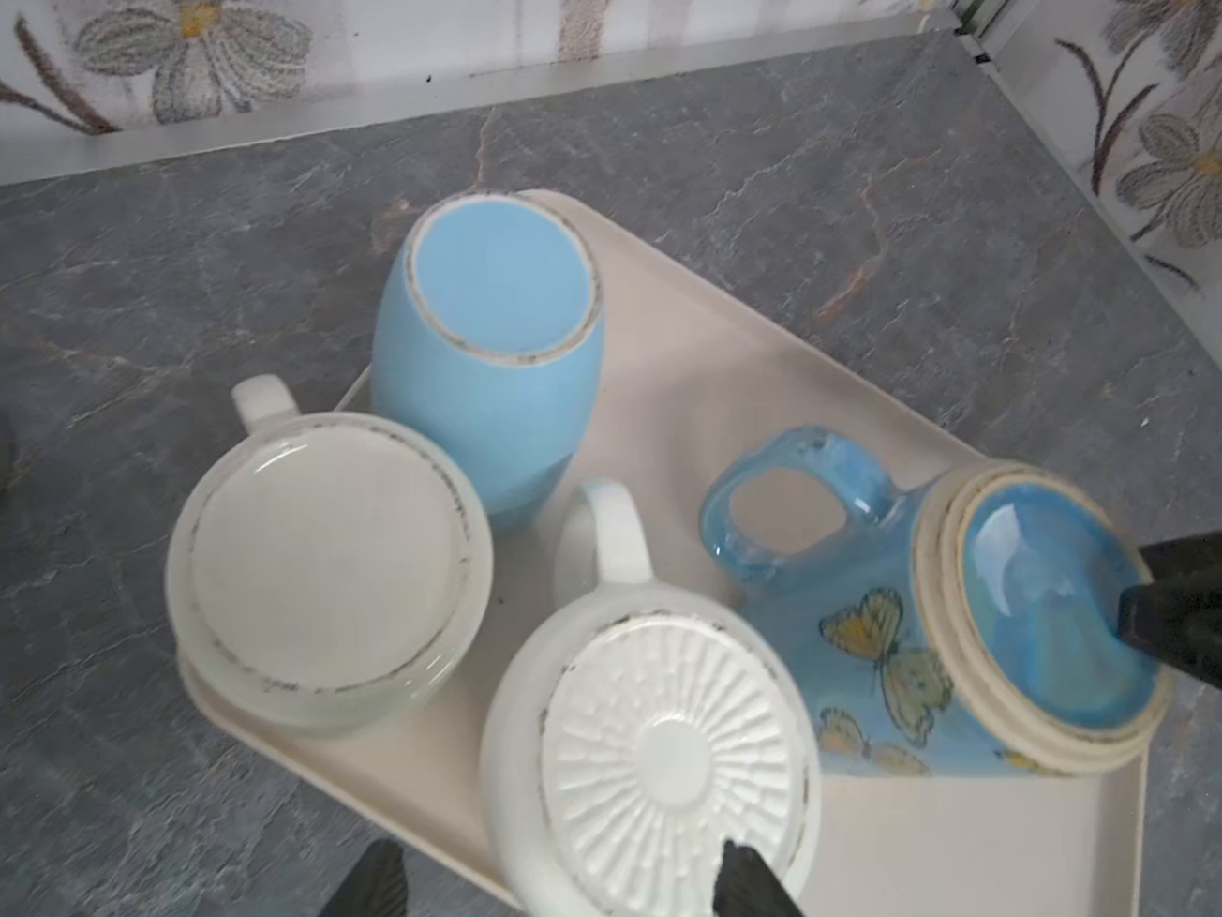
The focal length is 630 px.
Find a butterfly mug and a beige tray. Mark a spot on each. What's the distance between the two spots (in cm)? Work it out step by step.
Butterfly mug: pixel (937, 623), depth ~ 15.8 cm
Beige tray: pixel (975, 884), depth ~ 25.7 cm
Gap in the image plane ~ 13.8 cm
Depth gap = 25.7 - 15.8 = 9.9 cm
Total distance = sqrt(gap in the image plane**2 + depth gap**2) = sqrt(13.8**2 + 9.9**2) = 17.0 cm
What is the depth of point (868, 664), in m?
0.179
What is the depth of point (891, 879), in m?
0.250
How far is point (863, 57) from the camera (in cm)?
44.0
